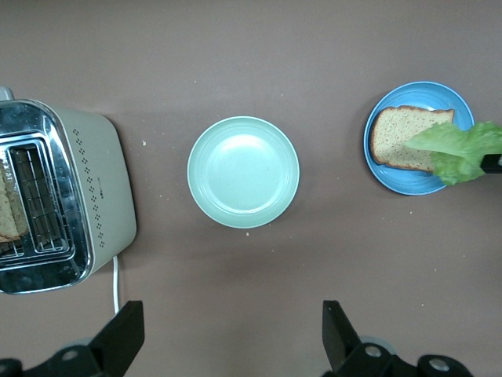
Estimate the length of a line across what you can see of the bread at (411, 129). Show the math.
True size ≈ 11.0 cm
Edge pixels: (407, 169), (414, 106)
Size in the image = sqrt((414 - 407)^2 + (169 - 106)^2) = 63 px
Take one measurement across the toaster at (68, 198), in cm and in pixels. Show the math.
True size ≈ 23.9 cm
Edge pixels: (68, 108), (68, 286)
Size in the image = 286 - 108 = 178 px
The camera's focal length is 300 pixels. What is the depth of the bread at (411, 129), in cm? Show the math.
Depth = focal length * true size / size in the image = 300 * 11.0 / 63 = 52.4 cm
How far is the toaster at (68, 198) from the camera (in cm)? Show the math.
Depth = focal length * true size / size in the image = 300 * 23.9 / 178 = 40.3 cm
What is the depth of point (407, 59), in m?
0.54
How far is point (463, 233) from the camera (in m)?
0.58
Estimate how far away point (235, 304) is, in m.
0.60
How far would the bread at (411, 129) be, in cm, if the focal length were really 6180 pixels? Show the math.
Depth = focal length * true size / size in the image = 6180 * 11.0 / 63 = 1079.0 cm
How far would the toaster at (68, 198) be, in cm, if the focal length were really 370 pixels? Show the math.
Depth = focal length * true size / size in the image = 370 * 23.9 / 178 = 49.7 cm
